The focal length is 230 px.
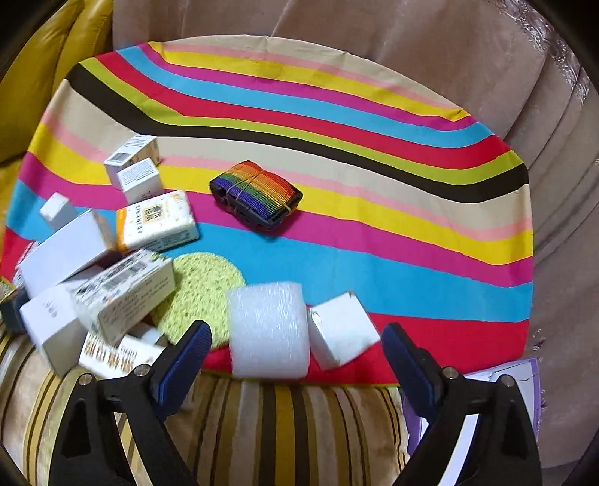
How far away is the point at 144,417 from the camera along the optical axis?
0.044 metres

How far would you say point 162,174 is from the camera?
0.777ft

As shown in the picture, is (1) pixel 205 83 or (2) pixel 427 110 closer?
(1) pixel 205 83

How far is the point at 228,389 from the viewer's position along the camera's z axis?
0.125 meters

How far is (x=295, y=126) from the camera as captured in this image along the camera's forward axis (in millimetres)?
370

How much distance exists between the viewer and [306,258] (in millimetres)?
212

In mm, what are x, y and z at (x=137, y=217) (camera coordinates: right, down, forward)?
(-138, -36, 164)

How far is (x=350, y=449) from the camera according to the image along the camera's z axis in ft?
0.314

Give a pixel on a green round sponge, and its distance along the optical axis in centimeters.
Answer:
(204, 288), 16.0 centimeters

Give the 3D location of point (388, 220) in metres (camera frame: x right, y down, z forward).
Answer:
(0.116, -0.048, 0.272)

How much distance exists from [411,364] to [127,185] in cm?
25.0

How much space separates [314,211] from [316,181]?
0.192ft

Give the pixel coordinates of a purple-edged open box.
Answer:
(525, 388)

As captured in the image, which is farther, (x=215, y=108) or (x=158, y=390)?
(x=215, y=108)

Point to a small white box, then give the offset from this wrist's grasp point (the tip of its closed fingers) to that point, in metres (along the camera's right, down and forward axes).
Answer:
[343, 331], offset (0.030, 0.012, 0.016)

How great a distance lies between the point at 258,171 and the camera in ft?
0.712

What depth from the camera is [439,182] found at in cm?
37.0

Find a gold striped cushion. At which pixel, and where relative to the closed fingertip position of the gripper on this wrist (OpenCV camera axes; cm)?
(285,430), offset (-0.7, 5.8, -2.8)

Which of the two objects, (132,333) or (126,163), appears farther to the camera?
(126,163)

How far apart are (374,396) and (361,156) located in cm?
35.0

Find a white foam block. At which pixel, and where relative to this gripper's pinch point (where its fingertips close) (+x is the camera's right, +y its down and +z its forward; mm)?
(268, 329), offset (-17, 3, -5)

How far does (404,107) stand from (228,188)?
1.639ft
